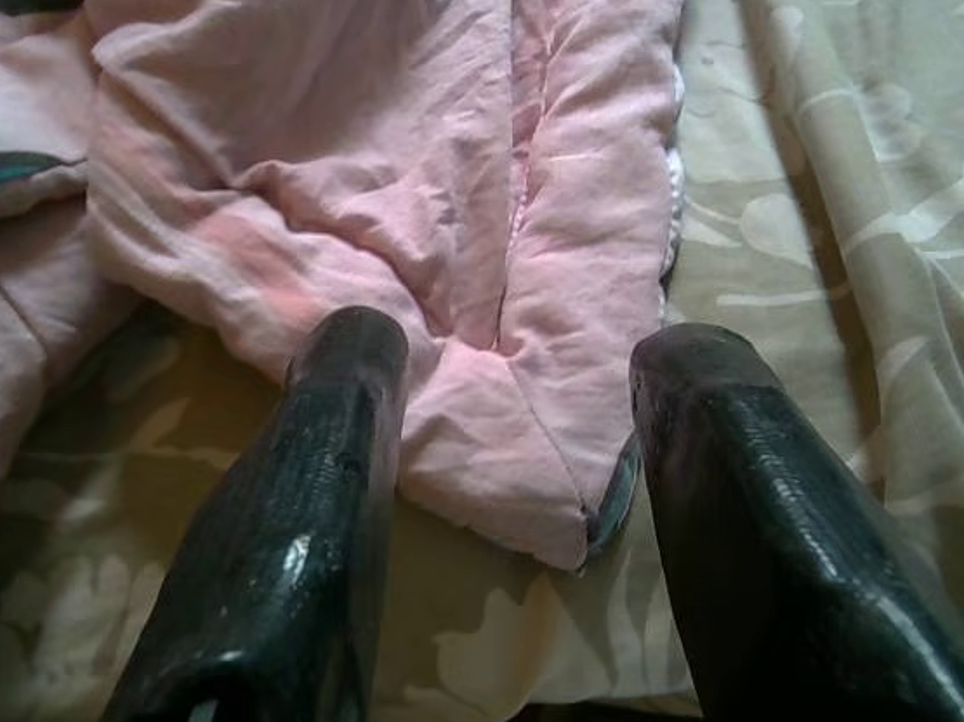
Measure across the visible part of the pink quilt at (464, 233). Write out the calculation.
Actual size ~ 17.1 cm
Edge pixels: (92, 233), (673, 233)
Size in the image = 673 - 92 = 581 px
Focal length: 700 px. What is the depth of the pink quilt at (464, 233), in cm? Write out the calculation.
Distance = focal length * actual size / size in the image = 700 * 17.1 / 581 = 20.6 cm
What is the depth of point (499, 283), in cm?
21.1
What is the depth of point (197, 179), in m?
0.186
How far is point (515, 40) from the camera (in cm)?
24.5
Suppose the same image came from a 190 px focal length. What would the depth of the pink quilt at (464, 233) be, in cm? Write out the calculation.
Distance = focal length * actual size / size in the image = 190 * 17.1 / 581 = 5.6 cm
